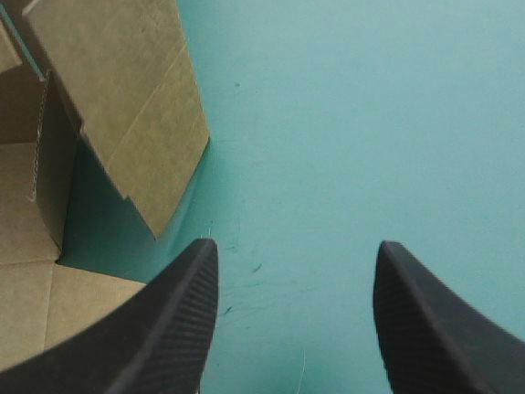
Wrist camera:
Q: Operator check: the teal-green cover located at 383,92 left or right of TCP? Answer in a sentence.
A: With respect to the fingers, the teal-green cover located at 383,92 is located on the right.
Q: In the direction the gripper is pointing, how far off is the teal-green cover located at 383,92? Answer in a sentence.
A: The axial distance from the jaws to the teal-green cover located at 383,92 is 276 mm.
